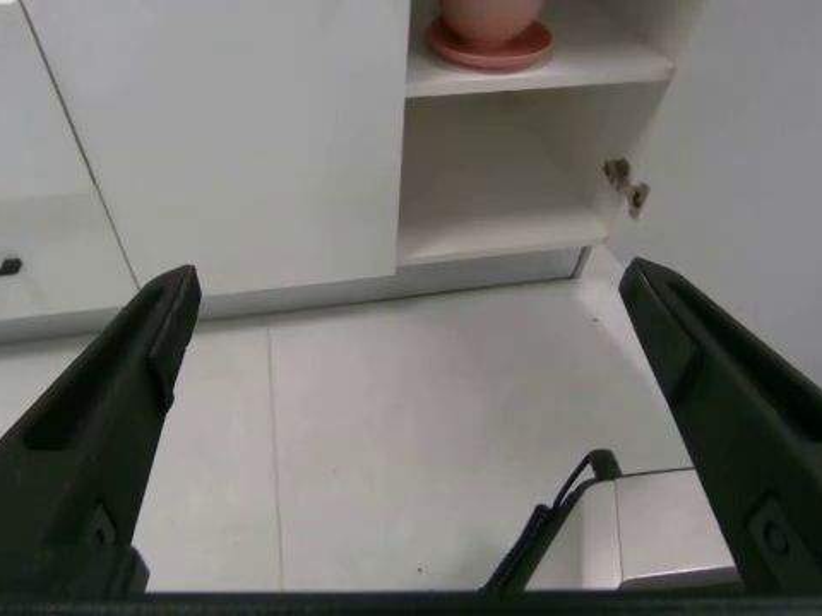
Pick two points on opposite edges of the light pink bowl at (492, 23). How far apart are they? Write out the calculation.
Real size ≈ 10.4 cm
Opposite edges: (449, 23), (530, 23)
Size in pixels = 530 - 449 = 81 px
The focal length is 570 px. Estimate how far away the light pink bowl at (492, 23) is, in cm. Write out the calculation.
Depth = focal length × real size / size in pixels = 570 × 10.4 / 81 = 73.2 cm
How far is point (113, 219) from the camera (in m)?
0.735
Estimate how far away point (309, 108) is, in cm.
66.4
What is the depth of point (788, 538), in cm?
7.9
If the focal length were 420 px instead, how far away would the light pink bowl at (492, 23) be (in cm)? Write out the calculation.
Depth = focal length × real size / size in pixels = 420 × 10.4 / 81 = 53.9 cm
